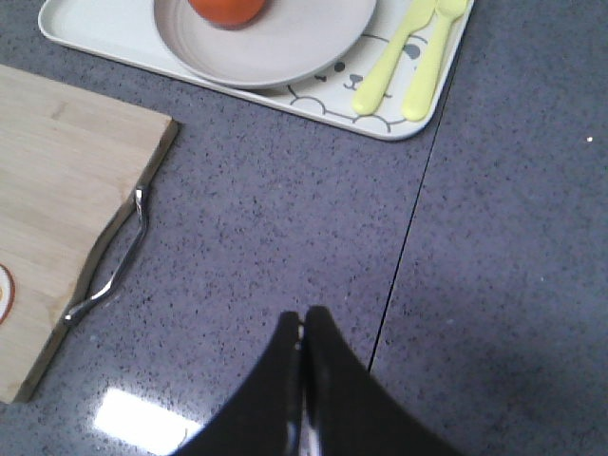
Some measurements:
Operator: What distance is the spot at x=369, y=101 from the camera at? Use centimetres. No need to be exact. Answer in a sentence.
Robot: From the viewpoint of this photo, the spot at x=369, y=101 is 39 cm away.
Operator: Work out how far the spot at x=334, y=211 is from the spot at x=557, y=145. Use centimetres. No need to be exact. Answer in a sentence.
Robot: distance from the spot at x=334, y=211 to the spot at x=557, y=145 is roughly 18 cm
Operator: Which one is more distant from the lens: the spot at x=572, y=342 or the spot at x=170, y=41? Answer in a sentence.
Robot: Comparing the spot at x=572, y=342 with the spot at x=170, y=41, the object at greater depth is the spot at x=170, y=41.
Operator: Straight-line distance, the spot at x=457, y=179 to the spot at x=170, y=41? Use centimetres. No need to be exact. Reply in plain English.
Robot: Straight-line distance, the spot at x=457, y=179 to the spot at x=170, y=41: 27 cm.
